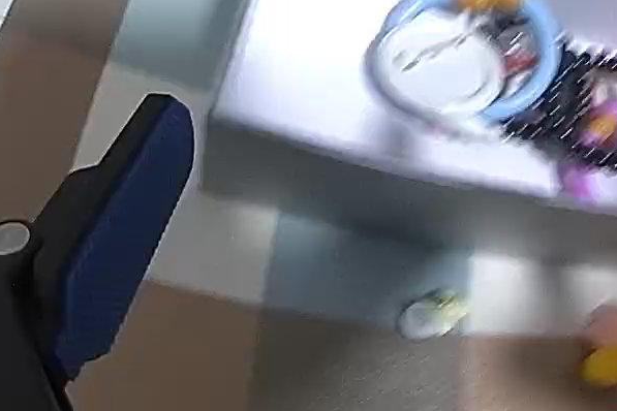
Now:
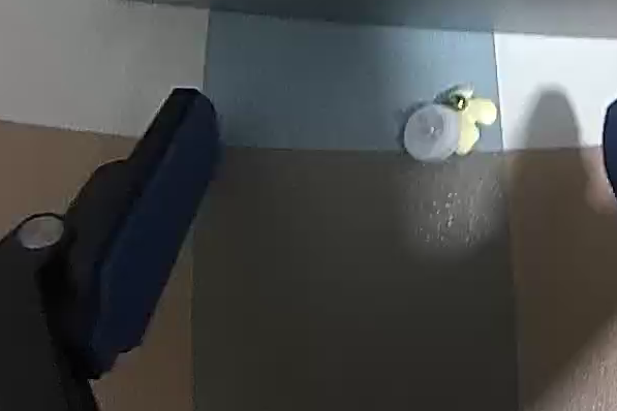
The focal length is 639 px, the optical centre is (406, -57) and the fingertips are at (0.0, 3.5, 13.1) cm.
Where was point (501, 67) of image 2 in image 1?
[475, 277]
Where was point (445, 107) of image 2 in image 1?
[433, 303]
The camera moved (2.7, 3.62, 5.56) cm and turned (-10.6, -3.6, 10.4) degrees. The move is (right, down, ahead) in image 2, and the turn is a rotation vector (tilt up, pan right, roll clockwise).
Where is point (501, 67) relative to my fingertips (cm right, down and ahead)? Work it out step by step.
In image 1: (475, 277)
Lens distortion: too large to triangulate
Depth ≈ 13.7 cm
Right of the camera = (x - centre x) * depth / focal length = (501 - 406) * 13.7 / 639 = 2.0 cm
Down from the camera = (y - centre y) * depth / focal length = (67 - (-57)) * 13.7 / 639 = 2.7 cm
Offset = (right, down, depth) - fingertips = (2.0, 2.7, 13.7) - (0.0, 3.5, 13.1) = (2.0, -0.8, 0.6) cm
Between the fingers? maybe
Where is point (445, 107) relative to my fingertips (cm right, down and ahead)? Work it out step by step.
In image 1: (433, 303)
Lens distortion: too large to triangulate
Depth ≈ 12.5 cm
Right of the camera = (x - centre x) * depth / focal length = (445 - 406) * 12.5 / 639 = 0.8 cm
Down from the camera = (y - centre y) * depth / focal length = (107 - (-57)) * 12.5 / 639 = 3.2 cm
Offset = (right, down, depth) - fingertips = (0.8, 3.2, 12.5) - (0.0, 3.5, 13.1) = (0.8, -0.3, -0.6) cm
Between the fingers? yes
